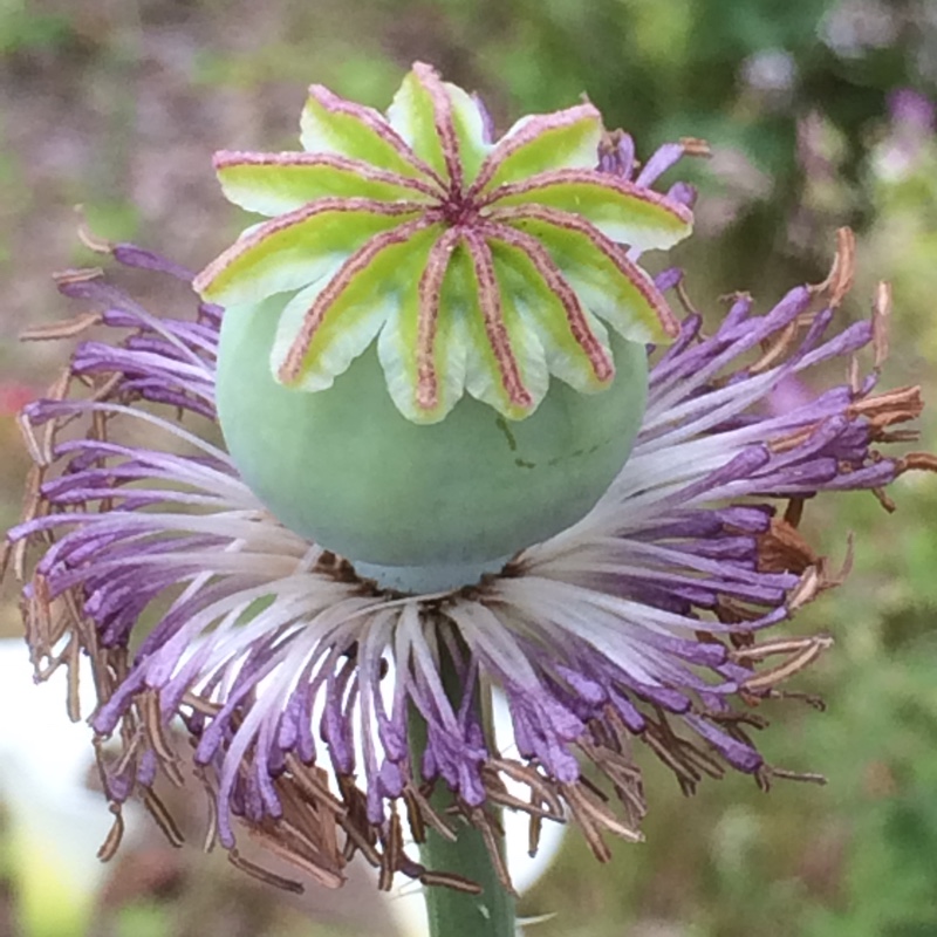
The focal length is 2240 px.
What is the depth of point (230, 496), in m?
0.128
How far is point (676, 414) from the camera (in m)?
0.127
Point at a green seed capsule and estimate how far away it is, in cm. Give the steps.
Position in the image: (410, 463)
Opposite edges: (224, 435), (614, 477)
Apparent size = sqrt((614 - 224)**2 + (477 - 435)**2) = 392 px
True size ~ 1.9 cm
Depth = focal length * true size / apparent size = 2240 * 1.9 / 392 = 10.9 cm
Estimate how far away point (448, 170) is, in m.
0.107
